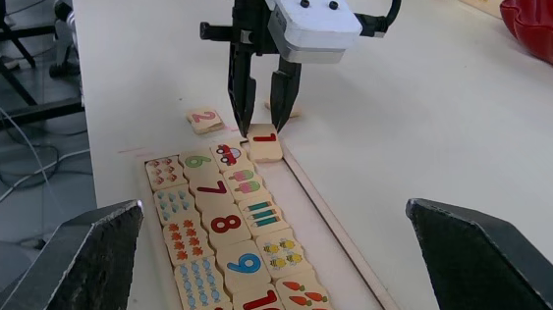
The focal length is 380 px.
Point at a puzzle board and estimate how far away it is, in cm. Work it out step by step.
Position in the image: (318, 278)
Opposite edges: (160, 280), (340, 225)
Apparent size = sqrt((340 - 160)^2 + (280 - 225)^2) = 188 px
Actual size: about 12.9 cm
Distance from the camera = focal length * actual size / apparent size = 380 * 12.9 / 188 = 26.1 cm
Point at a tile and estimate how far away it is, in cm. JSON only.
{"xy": [259, 308], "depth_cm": 22.5}
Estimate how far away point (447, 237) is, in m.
0.084
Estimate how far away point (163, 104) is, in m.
0.394
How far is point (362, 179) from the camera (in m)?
0.308
